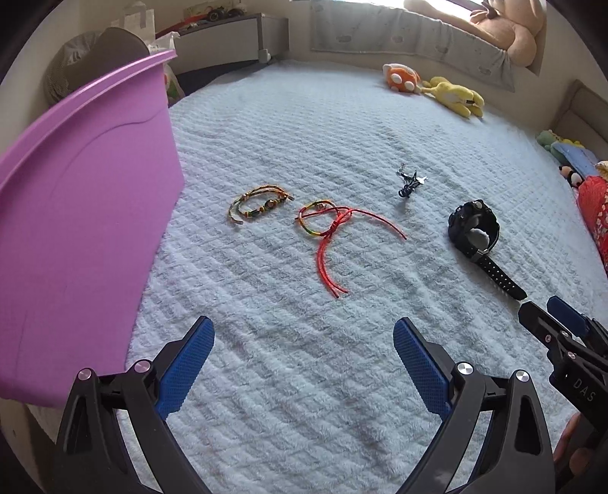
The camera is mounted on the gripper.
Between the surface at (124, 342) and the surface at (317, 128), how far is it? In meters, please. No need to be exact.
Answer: They're about 0.42 m apart.
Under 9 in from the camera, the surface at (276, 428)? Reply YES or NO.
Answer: YES.
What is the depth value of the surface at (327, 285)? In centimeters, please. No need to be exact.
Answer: 20 cm from the camera.
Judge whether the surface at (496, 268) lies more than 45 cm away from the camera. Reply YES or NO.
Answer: NO.
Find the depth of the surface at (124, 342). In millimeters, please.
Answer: 147 mm from the camera.
